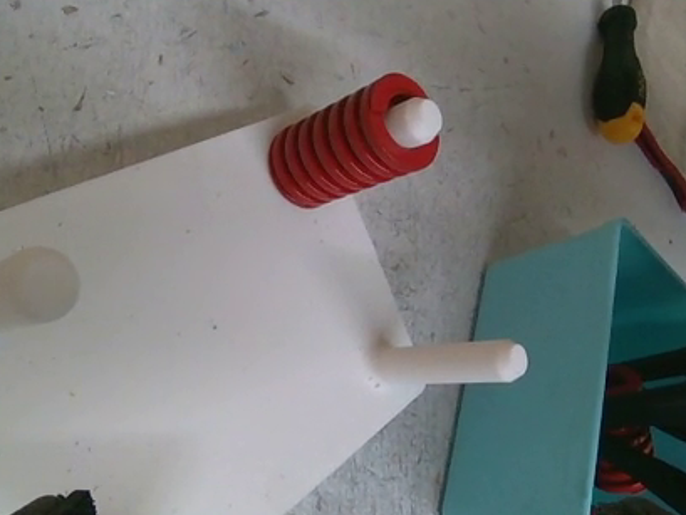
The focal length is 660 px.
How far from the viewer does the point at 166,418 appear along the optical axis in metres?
0.185

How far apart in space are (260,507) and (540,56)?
0.313 meters

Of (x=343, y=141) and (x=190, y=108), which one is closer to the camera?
(x=343, y=141)

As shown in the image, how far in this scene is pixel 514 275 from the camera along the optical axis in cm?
30.7

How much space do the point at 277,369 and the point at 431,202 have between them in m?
0.129

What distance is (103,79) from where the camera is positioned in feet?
0.678

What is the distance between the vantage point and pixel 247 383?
205mm

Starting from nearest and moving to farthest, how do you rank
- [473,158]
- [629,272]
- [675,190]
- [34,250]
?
1. [34,250]
2. [629,272]
3. [473,158]
4. [675,190]

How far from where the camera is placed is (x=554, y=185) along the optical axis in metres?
0.386

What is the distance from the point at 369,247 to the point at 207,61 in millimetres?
89

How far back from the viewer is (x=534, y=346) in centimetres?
27.8

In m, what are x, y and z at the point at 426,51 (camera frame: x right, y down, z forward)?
(0.040, -0.099, 0.321)

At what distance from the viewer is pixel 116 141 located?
206 millimetres

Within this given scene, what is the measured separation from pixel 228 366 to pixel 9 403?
0.210 ft

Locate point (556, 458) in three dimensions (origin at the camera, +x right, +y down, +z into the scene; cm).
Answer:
(8.1, 7.7, 24.3)

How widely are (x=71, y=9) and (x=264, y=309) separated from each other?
4.29 inches

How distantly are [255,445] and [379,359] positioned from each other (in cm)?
6.0

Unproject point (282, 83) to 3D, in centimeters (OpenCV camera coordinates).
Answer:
(-2.3, -6.6, 25.6)

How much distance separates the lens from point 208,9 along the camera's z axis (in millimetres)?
238

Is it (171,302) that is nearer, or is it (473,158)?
(171,302)

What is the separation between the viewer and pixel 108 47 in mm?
210

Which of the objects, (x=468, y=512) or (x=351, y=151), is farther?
(x=468, y=512)

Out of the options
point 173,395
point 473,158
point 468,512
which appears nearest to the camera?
point 173,395
